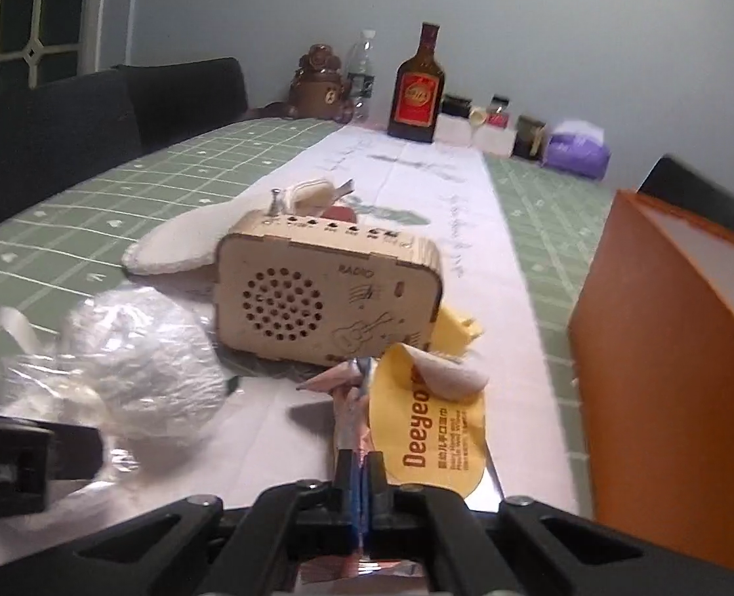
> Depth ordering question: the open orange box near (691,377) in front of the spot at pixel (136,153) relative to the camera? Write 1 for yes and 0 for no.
1
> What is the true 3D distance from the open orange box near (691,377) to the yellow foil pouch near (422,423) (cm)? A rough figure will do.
11 cm
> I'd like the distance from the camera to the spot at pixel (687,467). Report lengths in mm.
139 mm
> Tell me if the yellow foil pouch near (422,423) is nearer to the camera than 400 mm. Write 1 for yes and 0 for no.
1
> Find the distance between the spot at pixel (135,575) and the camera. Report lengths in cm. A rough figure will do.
6 cm
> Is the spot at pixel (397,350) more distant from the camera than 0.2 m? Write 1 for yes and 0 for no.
0
